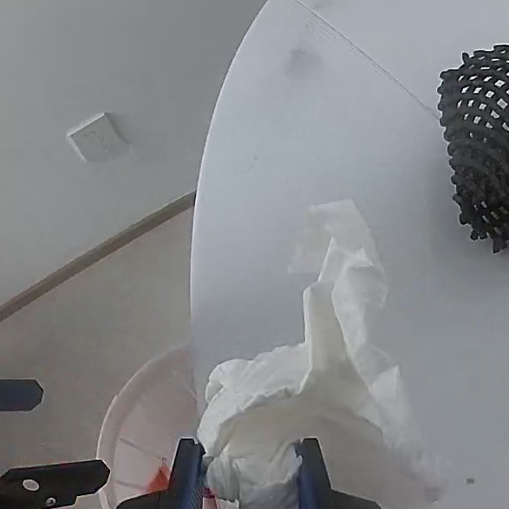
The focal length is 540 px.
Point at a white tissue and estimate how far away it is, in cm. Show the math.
Location: (334, 388)
Opposite edges: (202, 415), (393, 361)
Apparent size = √((393 - 202)² + (415 - 361)²) = 198 px
Real size ≈ 4.5 cm
Distance from the camera = focal length × real size / apparent size = 540 × 4.5 / 198 = 12.3 cm
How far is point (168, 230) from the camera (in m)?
1.28
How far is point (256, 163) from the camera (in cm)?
32.8
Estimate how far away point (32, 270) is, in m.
1.22
